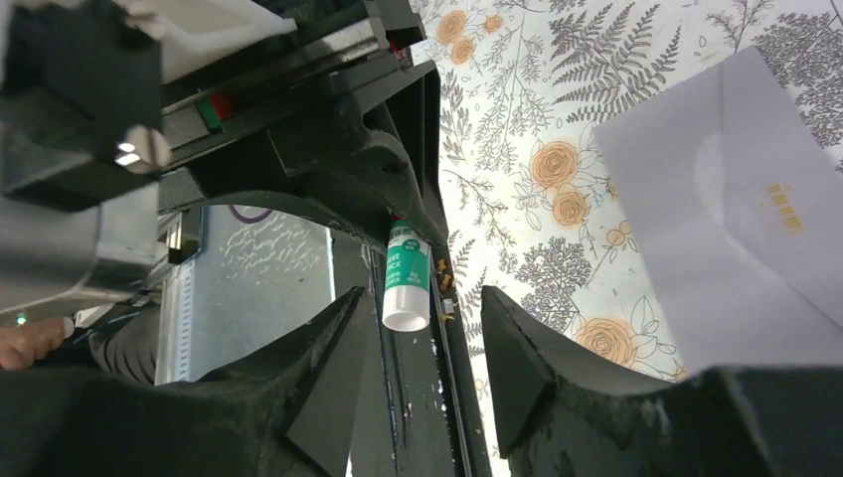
The axial distance from the jaws to the glue stick seen at <408, 252> is 4 centimeters.
In the left-right direction, the envelope seen at <724, 174> is displaced from the claw by 19 centimeters right.
